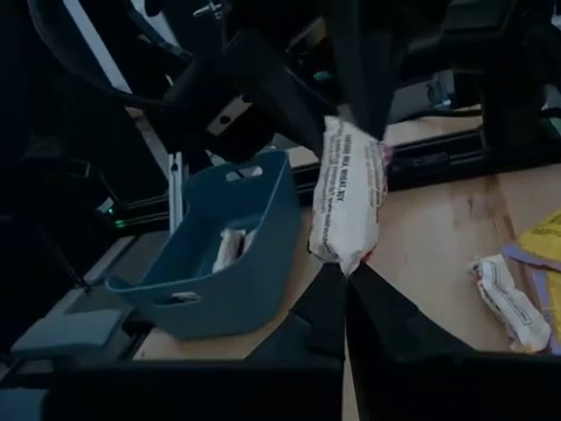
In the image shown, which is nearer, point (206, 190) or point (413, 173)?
point (413, 173)

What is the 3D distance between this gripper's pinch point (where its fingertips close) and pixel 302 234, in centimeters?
30.7

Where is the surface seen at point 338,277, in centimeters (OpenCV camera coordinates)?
(1.4, 1.6, 9.2)

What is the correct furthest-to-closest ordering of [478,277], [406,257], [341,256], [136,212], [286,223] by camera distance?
[136,212] > [286,223] > [406,257] > [478,277] > [341,256]

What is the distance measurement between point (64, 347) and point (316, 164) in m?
0.663

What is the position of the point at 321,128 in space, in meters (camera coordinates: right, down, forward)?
(0.017, -0.033, 0.150)

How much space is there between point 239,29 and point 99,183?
0.520 metres

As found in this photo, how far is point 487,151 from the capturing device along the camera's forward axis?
37.4 cm

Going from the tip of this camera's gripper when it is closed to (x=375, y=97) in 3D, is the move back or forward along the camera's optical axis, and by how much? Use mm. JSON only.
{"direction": "forward", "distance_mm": 32}

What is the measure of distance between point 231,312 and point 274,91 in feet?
0.644

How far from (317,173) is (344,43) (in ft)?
1.142

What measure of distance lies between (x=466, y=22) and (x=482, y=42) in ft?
0.073

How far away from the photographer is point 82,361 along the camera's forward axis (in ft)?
2.629

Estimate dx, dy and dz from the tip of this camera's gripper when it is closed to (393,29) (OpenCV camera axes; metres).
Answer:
(0.034, -0.099, 0.057)

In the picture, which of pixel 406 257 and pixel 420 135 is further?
pixel 420 135

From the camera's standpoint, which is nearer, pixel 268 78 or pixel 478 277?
pixel 268 78

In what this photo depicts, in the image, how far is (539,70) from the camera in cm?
30.7

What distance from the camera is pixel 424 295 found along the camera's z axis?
0.284 m

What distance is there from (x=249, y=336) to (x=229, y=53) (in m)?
0.231

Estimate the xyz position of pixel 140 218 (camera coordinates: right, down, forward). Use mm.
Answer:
(-216, 12, 598)

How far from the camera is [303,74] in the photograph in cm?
18.1

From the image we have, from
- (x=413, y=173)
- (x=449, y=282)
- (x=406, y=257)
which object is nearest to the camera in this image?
(x=449, y=282)

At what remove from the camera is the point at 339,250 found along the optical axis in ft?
0.328

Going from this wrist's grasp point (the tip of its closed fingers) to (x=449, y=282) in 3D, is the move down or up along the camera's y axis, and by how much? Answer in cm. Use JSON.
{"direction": "down", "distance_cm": 3.6}

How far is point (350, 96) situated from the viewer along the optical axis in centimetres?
13.8

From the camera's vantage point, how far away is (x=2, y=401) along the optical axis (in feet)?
2.238

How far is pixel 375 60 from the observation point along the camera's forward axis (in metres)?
0.149
